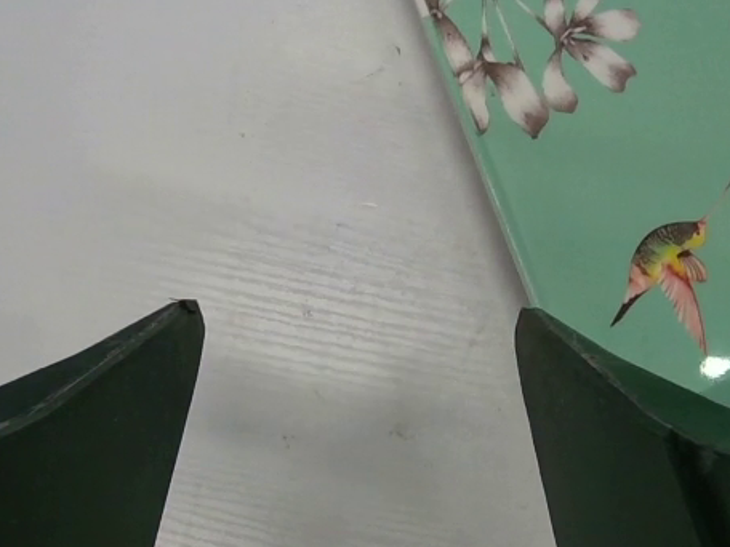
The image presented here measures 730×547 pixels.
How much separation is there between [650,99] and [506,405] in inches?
5.56

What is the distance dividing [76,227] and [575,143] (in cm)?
19.8

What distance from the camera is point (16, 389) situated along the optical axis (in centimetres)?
9.5

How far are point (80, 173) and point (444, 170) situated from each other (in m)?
0.14

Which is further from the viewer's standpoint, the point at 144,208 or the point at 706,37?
the point at 706,37

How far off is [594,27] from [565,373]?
8.09 inches

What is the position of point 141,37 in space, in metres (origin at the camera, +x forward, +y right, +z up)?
(0.250, -0.090, 0.095)

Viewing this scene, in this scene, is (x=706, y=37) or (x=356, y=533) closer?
(x=356, y=533)

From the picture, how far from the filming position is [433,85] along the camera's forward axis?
0.26 meters

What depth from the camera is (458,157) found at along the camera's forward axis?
0.25 metres

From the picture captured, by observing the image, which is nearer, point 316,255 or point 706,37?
point 316,255

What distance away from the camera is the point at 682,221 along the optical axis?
0.824 ft

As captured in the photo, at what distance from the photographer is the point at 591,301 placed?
0.799 feet

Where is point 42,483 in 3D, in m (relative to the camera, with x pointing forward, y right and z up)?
(0.085, -0.043, -0.028)

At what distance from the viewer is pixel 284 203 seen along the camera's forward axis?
244mm

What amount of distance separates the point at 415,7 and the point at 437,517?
0.665ft

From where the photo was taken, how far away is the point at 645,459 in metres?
0.08

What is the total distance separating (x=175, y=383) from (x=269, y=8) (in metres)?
0.18

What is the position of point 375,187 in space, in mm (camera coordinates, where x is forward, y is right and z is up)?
(247, 4, 34)

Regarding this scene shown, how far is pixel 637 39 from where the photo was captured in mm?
263

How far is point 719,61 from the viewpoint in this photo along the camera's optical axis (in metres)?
0.26
